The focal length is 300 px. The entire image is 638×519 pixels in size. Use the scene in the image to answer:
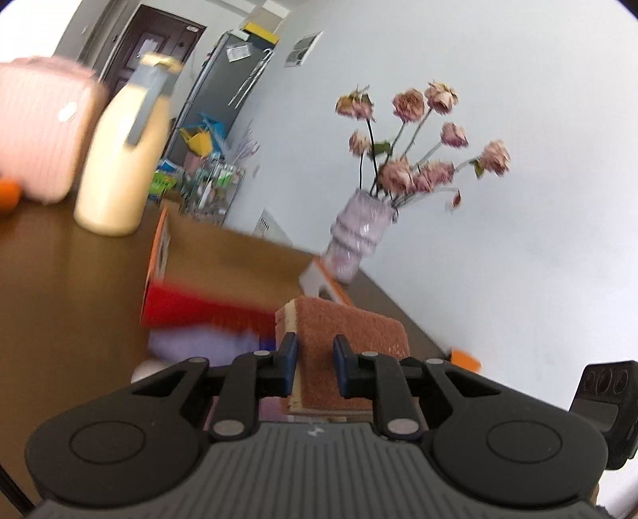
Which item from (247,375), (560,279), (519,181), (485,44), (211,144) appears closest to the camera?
(247,375)

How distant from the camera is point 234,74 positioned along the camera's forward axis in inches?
97.41

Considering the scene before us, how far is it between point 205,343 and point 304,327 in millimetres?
197

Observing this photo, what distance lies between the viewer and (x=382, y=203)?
2.417 feet

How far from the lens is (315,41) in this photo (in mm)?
1792

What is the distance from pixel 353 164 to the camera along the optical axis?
1.21 metres

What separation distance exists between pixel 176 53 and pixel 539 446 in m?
4.92

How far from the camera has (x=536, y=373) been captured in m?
0.54

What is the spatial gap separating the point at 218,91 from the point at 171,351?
9.951ft

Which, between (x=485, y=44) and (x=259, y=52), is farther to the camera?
(x=259, y=52)

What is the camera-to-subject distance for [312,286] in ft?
2.05

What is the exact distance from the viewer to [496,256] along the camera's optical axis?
2.232 feet

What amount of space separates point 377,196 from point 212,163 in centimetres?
174.2

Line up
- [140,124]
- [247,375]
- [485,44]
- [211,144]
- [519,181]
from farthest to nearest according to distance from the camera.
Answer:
1. [211,144]
2. [485,44]
3. [519,181]
4. [140,124]
5. [247,375]

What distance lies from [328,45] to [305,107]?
0.56 m

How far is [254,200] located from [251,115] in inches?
41.82

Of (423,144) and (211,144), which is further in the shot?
(211,144)

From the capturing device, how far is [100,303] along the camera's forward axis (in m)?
0.30

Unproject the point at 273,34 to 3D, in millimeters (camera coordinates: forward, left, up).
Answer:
(2494, 475, 2513)

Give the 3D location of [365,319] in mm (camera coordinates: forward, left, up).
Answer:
(162, -27, -29)

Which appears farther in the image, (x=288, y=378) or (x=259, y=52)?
(x=259, y=52)

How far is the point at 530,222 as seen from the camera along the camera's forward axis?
2.016ft

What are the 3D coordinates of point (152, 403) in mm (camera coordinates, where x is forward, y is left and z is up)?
(61, 41, -34)
